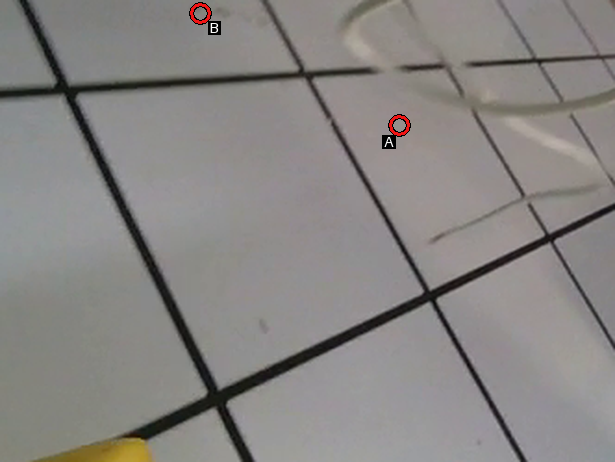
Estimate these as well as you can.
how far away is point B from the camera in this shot 27.4 centimeters.
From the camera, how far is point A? 31.3 centimeters.
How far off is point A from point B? 9.4 centimeters.
